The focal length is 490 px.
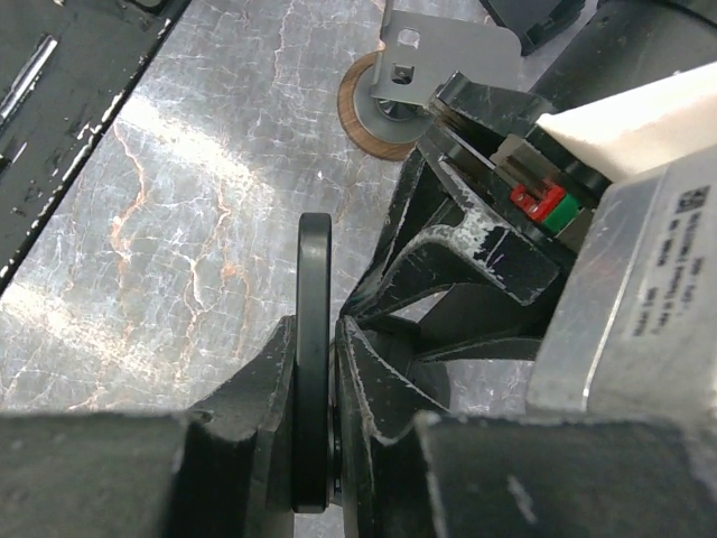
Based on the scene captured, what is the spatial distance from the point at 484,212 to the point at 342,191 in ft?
0.99

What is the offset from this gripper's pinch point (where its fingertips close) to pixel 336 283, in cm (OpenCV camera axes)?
(-0.6, -0.6, 23.9)

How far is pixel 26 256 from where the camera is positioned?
1.124 feet

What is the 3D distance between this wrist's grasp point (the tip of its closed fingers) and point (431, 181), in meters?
0.06

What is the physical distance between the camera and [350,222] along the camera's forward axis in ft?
1.29

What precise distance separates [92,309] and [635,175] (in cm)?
36.8

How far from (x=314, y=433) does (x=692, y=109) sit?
0.282ft

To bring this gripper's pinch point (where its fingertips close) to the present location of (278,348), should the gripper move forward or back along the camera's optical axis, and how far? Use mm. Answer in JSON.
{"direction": "back", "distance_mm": 37}

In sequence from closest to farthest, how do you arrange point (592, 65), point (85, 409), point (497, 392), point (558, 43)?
point (592, 65) → point (85, 409) → point (497, 392) → point (558, 43)

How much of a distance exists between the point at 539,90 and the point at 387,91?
0.712 ft

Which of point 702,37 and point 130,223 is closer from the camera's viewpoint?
point 702,37

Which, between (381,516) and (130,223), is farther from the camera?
(130,223)

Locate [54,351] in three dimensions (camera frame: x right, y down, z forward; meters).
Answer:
(-0.225, 0.061, 0.341)

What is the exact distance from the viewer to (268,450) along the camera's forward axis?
0.06m

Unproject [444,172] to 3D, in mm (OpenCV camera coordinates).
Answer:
(22, -25, 125)

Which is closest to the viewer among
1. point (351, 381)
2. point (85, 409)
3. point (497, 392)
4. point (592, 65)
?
point (351, 381)

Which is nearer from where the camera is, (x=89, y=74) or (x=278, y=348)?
(x=278, y=348)

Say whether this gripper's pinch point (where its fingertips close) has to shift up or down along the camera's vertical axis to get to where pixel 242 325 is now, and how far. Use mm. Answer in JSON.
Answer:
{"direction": "down", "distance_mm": 27}

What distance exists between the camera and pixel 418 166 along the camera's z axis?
17.8 cm

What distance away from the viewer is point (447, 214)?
0.441ft

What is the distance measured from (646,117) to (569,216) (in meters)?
0.03

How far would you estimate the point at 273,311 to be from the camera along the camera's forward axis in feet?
1.23

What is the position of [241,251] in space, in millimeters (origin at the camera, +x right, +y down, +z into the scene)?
(-92, -14, 375)

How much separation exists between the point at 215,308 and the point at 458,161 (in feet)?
0.90

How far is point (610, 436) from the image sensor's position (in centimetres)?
3.5

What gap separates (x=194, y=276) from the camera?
0.37 m

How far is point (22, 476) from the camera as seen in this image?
0.03 meters
